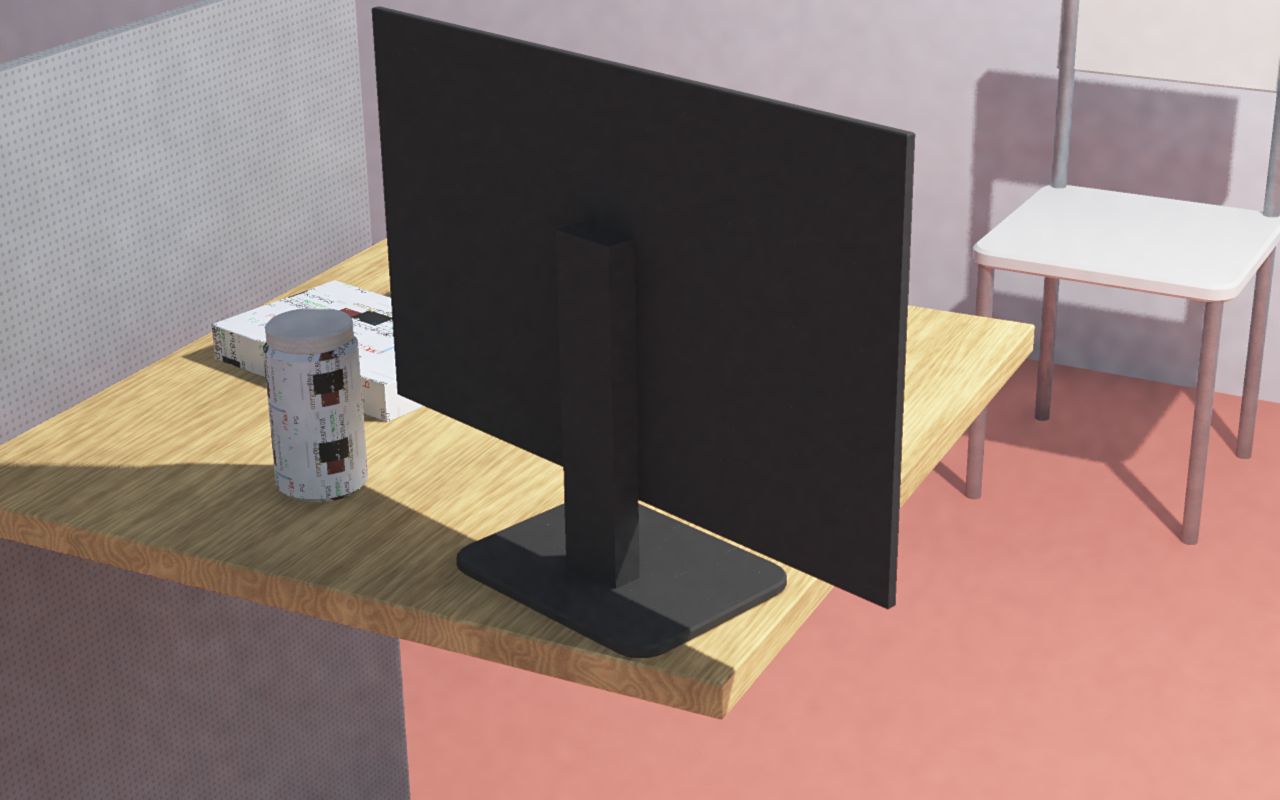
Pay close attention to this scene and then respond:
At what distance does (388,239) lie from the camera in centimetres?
163.6

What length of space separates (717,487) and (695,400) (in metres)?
0.065

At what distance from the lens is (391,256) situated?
64.56 inches

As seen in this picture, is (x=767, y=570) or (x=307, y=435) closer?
(x=767, y=570)

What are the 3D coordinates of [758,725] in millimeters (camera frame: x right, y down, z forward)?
(169, 463, 2869)

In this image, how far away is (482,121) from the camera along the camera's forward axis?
150.4cm

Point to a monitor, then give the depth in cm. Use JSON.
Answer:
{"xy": [650, 322], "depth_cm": 143.3}

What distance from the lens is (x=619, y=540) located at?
1.495 metres

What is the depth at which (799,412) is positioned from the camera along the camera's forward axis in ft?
4.430

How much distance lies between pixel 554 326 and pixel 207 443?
1.408 ft

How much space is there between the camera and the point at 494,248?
1.538 meters

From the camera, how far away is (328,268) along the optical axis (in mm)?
2303

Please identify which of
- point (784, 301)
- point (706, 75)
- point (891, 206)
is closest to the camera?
point (891, 206)

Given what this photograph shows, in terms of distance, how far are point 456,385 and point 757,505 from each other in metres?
0.329

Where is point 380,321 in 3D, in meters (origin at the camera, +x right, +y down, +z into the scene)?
(-0.251, -0.076, 1.953)

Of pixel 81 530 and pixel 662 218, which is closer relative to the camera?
pixel 662 218

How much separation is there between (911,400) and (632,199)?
529 mm

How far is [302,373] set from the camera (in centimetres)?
162.0
